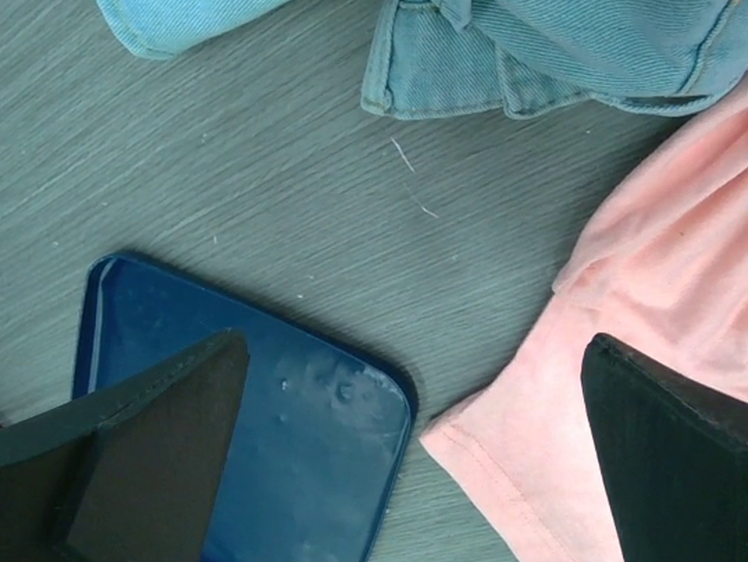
(1) so is the blue tray at (327, 408) more than 9.3 cm from the fingertips in a straight line or what?
Solution: Yes
(2) What's the horizontal direction, as seen in this image, that the blue denim cloth at (537, 21) should be moved to line up with the gripper?
Solution: left
(3) Compared with the blue denim cloth at (537, 21), is the blue tray at (327, 408) down or up in the picture?
Solution: down
(4) With the camera as the reference point, is the blue denim cloth at (537, 21) closer or farther than the blue tray at (327, 408)?
Solution: closer
